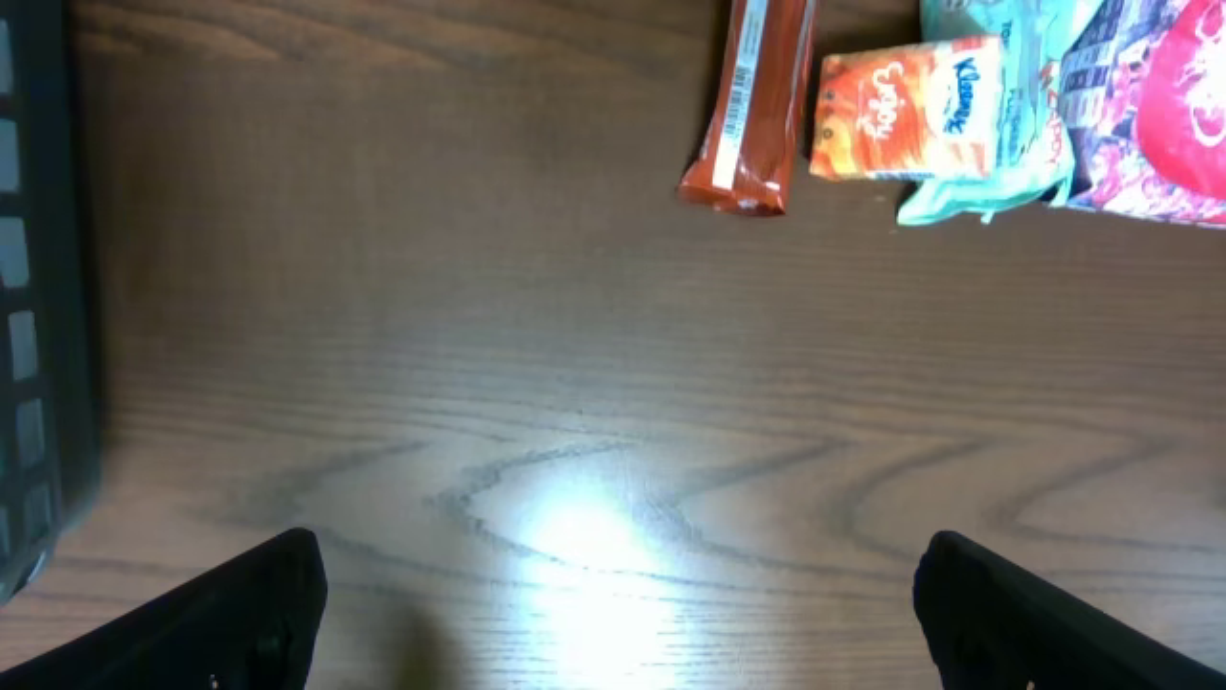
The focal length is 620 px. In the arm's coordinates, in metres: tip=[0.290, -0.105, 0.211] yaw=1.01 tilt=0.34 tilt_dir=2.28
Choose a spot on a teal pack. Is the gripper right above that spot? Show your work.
Teal pack: at (1027, 29)
Going straight down, the gripper lands at: (571, 353)
Error right in the image ≈ 0.188 m
Error up in the image ≈ 0.146 m
Image right, in the arm's axes = (cos(yaw), sin(yaw)) = (cos(1.01), sin(1.01)) = (0.532, 0.847)
Image up, in the arm's axes = (-sin(yaw), cos(yaw)) = (-0.847, 0.532)
Move = error right × image right + error up × image up = 0.188 × (0.532, 0.847) + 0.146 × (-0.847, 0.532) = (-0.024, 0.237) m
Goal = tip + move = (0.290, -0.105) + (-0.024, 0.237) = (0.266, 0.132) m
Length of the move = √((-0.024)² + 0.237²) = 0.238 m
Lined up (within 0.02 m)? 0.238 ≥ 0.02, so no
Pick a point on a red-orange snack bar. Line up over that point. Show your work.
Red-orange snack bar: at (738, 175)
Going straight down, the gripper lands at: (571, 353)
Error right in the image ≈ 0.075 m
Error up in the image ≈ 0.086 m
Image right, in the arm's axes = (cos(yaw), sin(yaw)) = (cos(1.01), sin(1.01)) = (0.532, 0.847)
Image up, in the arm's axes = (-sin(yaw), cos(yaw)) = (-0.847, 0.532)
Move = error right × image right + error up × image up = 0.075 × (0.532, 0.847) + 0.086 × (-0.847, 0.532) = (-0.033, 0.109) m
Goal = tip + move = (0.290, -0.105) + (-0.033, 0.109) = (0.257, 0.004) m
Length of the move = √((-0.033)² + 0.109²) = 0.114 m
Lined up before moving (within 0.02 m)? 0.114 ≥ 0.02, so no
